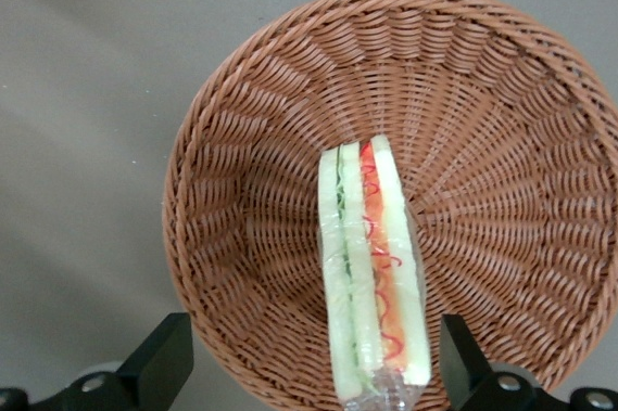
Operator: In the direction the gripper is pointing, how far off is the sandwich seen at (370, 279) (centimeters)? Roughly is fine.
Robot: 6
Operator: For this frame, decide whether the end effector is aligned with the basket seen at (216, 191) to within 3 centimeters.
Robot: no
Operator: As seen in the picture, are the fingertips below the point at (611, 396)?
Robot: no
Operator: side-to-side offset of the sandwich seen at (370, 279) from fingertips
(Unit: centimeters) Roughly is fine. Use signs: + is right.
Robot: 2
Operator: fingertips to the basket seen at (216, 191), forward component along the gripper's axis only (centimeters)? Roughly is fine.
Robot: 12
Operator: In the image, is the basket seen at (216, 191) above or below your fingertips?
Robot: above
